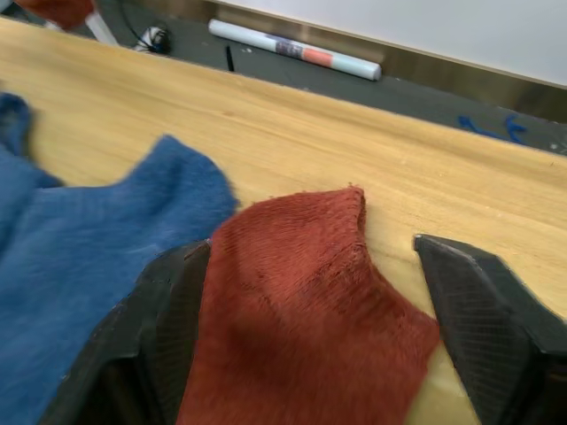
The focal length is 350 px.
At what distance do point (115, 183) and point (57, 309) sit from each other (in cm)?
5.7

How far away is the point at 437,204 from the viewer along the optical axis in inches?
5.88

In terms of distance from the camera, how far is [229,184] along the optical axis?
15.8cm

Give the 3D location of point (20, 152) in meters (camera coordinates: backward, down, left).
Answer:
(-0.173, -0.029, 0.132)

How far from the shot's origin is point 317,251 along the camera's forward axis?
12.2 centimetres

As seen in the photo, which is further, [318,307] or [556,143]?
[556,143]

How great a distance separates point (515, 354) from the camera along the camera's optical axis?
0.063 meters

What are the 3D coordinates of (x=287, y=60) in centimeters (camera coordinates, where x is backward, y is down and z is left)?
(-104.2, -45.2, -1.6)

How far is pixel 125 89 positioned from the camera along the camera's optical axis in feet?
0.624

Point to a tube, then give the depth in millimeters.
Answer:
[291,50], 1026 millimeters

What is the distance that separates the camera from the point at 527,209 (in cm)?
14.6

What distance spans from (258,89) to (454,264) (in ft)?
0.443

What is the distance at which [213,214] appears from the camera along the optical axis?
5.70 inches

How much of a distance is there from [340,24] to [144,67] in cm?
89.6

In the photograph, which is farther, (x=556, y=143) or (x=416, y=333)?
(x=556, y=143)

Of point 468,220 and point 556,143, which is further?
point 556,143

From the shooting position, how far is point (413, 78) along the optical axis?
0.955 meters

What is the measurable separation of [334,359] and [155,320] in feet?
0.201
